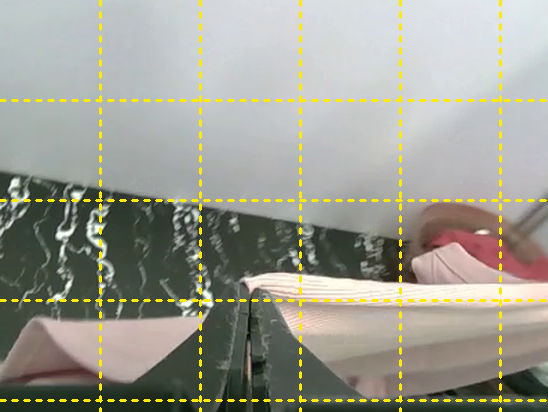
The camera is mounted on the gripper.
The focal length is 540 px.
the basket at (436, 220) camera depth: 95.0 centimeters.
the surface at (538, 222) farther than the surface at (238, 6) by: 40.2 centimeters.
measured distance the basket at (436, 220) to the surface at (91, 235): 58.2 centimeters.
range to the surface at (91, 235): 71.1 centimeters.
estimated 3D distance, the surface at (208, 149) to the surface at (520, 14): 44.7 centimeters.
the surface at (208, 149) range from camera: 77.1 centimeters.
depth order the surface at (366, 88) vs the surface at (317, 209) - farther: The surface at (317, 209).
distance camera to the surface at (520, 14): 70.5 centimeters.
